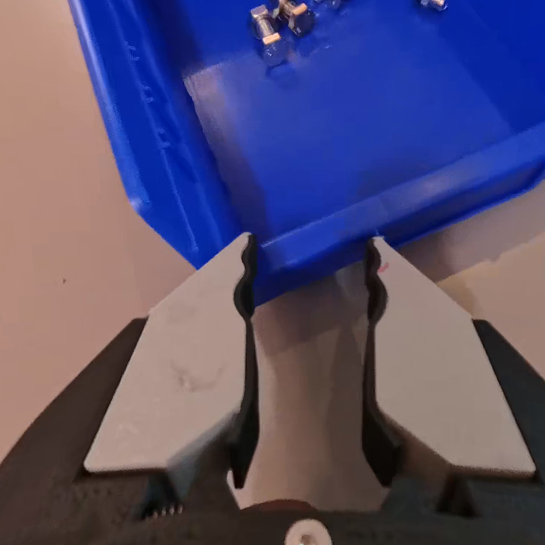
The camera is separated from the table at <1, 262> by 0.243 metres.
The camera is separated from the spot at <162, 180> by 0.137 metres.
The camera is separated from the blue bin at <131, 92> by 0.149 metres.
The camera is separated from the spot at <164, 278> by 0.218 metres.
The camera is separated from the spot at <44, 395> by 0.210 metres.
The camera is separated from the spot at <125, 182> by 0.122 metres.
